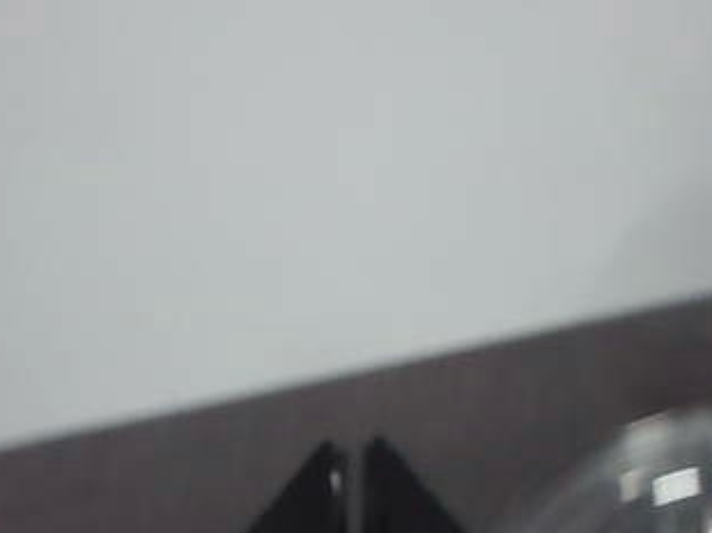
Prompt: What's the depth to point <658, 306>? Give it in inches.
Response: 33.0 in

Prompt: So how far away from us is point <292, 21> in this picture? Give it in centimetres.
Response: 72.9 cm

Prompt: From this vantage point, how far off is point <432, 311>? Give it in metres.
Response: 0.807 m

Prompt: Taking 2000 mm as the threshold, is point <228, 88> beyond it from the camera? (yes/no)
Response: no

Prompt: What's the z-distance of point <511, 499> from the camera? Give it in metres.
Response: 0.632 m

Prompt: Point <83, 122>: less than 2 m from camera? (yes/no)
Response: yes

